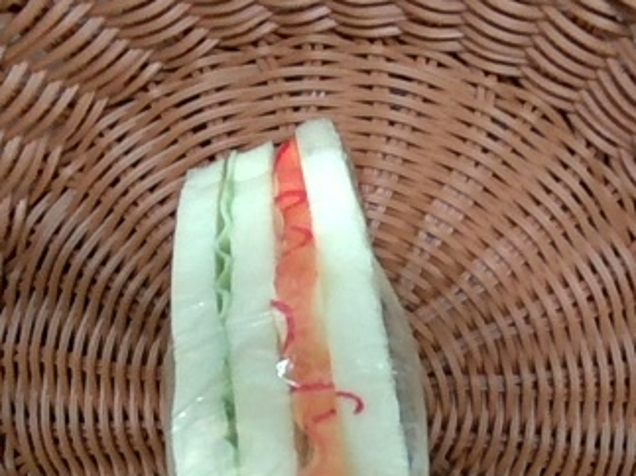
Q: Find the depth of the point at <125, 213>. In inches, please.
A: 10
Q: I need to know: is the sandwich at <304, 469> over 14 inches from the camera?
A: No
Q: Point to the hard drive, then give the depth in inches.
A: Not visible
